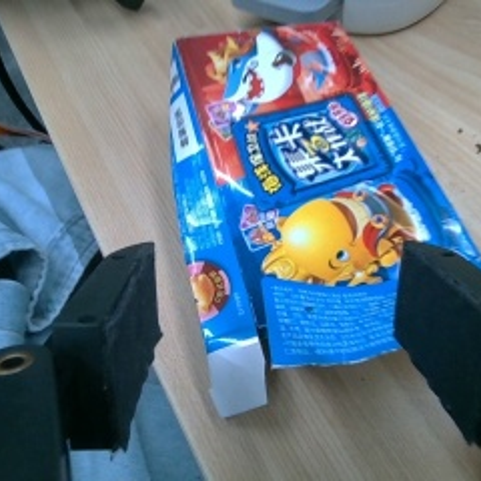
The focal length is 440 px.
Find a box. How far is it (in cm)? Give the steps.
Location: (307, 185)
Edge pixels: (181, 232), (434, 179)
Size in pixels = √((434 − 181)² + (232 − 179)²) = 258 px
Actual size ≈ 11.2 cm
Depth = focal length × actual size ÷ size in pixels = 440 × 11.2 ÷ 258 = 19.1 cm
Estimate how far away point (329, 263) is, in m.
0.173
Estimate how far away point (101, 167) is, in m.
0.246
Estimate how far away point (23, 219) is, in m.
0.264
